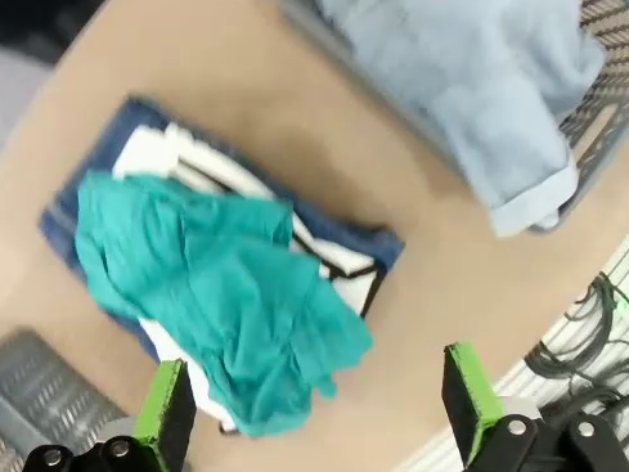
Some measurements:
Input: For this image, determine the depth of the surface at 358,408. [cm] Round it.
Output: About 50 cm.
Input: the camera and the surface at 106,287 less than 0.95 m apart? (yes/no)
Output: Yes.
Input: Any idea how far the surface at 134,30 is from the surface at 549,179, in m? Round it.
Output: About 0.39 m.
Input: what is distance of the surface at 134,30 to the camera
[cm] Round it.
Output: About 40 cm.
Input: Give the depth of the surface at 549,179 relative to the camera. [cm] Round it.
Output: About 30 cm.
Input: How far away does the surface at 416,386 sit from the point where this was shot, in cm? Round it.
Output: About 49 cm.
